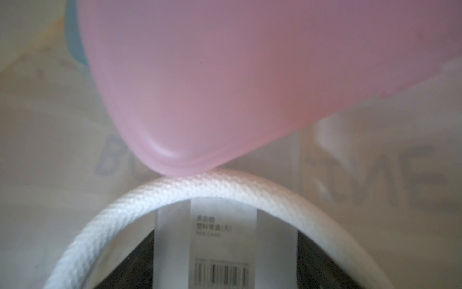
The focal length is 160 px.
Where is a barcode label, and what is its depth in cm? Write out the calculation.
Pixel: (214, 275)
Edges: (193, 274), (248, 276)
Size in the image = √((248 − 193)² + (276 − 274)²) = 55 px
Physical size ≈ 2.4 cm
Depth = focal length × physical size / size in the image = 160 × 2.4 / 55 = 7.0 cm
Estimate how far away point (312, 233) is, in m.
0.068
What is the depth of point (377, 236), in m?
0.103
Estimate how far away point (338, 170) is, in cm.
11.2
